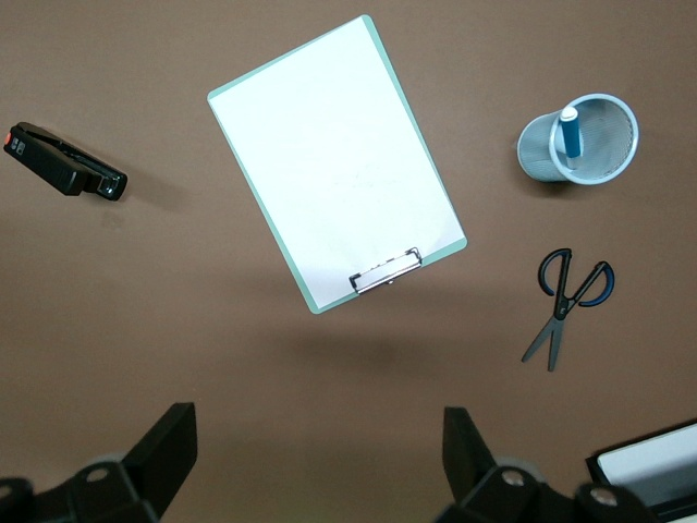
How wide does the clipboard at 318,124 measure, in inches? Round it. The clipboard at 318,124: about 9 in.
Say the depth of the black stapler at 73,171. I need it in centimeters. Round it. Around 45 cm.
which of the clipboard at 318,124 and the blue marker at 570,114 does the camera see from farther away Probably the clipboard.
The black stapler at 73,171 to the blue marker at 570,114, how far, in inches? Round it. About 20 in, straight-line.
